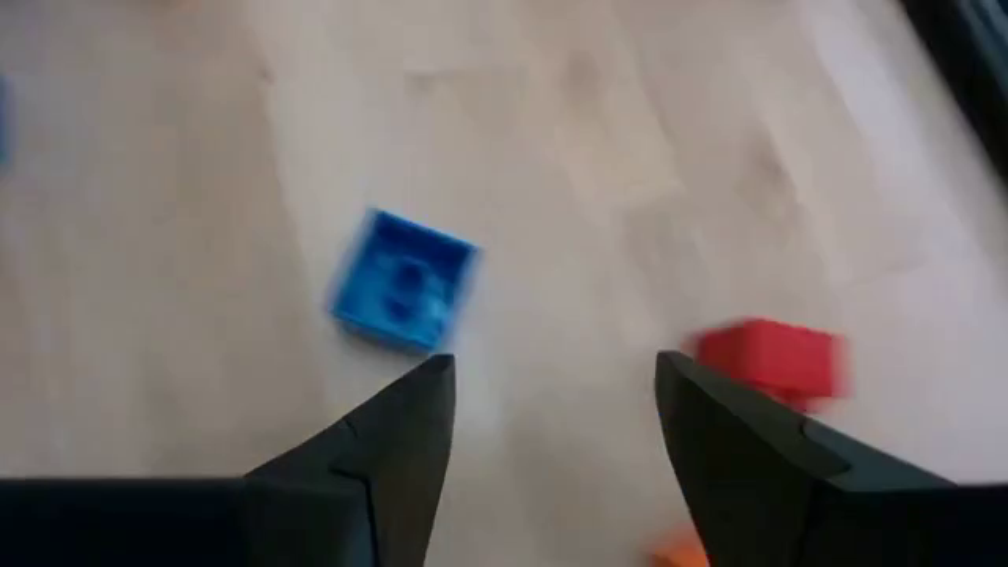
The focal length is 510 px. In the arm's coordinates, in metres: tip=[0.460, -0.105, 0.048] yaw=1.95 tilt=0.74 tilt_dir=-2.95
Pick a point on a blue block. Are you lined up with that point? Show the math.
Blue block: pixel (397, 304)
Spot straight below the gripper: (512, 404)
Error right in the image: about -0.036 m
Error up in the image: about 0.022 m
Image right, in the arm's axes = (cos(yaw), sin(yaw)) = (cos(1.95), sin(1.95)) = (-0.370, 0.929)
Image up, in the arm's axes = (-sin(yaw), cos(yaw)) = (-0.929, -0.370)
Move = error right * image right + error up * image up = -0.036 * (-0.370, 0.929) + 0.022 * (-0.929, -0.370) = (-0.007, -0.042) m
Target = tip + move = (0.460, -0.105) + (-0.007, -0.042) = (0.453, -0.147) m
Distance to move = sqrt((-0.007)^2 + (-0.042)^2) = 0.043 m
Lined up (within 0.02 m)? 0.043 >= 0.02, so no
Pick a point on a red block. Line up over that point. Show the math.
Red block: pixel (775, 355)
Spot straight below the gripper: (512, 404)
Error right in the image: about 0.071 m
Error up in the image: about 0.011 m
Image right, in the arm's axes = (cos(yaw), sin(yaw)) = (cos(1.95), sin(1.95)) = (-0.370, 0.929)
Image up, in the arm's axes = (-sin(yaw), cos(yaw)) = (-0.929, -0.370)
Move = error right * image right + error up * image up = 0.071 * (-0.370, 0.929) + 0.011 * (-0.929, -0.370) = (-0.036, 0.062) m
Target = tip + move = (0.460, -0.105) + (-0.036, 0.062) = (0.424, -0.043) m
Distance to move = sqrt((-0.036)^2 + 0.062^2) = 0.072 m
Already lined up (within 0.02 m)? 0.072 >= 0.02, so no
